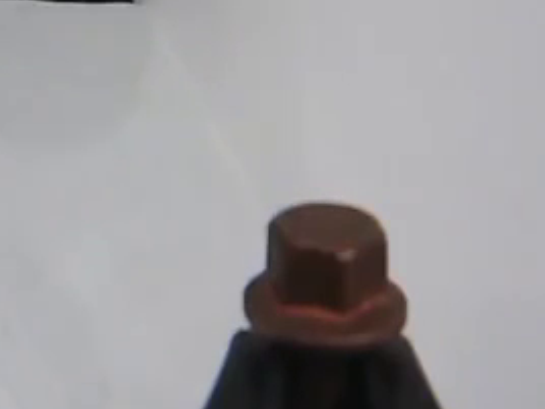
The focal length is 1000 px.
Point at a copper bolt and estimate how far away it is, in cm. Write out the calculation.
Position in the image: (324, 291)
Edge pixels: (325, 204), (325, 344)
Span in the image = 344 − 204 = 140 px
Real span ≈ 1.5 cm
Depth = focal length × real span ÷ span in the image = 1000 × 1.5 ÷ 140 = 10.7 cm
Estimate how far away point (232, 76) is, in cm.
62.3
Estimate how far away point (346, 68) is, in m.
0.584
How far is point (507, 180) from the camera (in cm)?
53.9
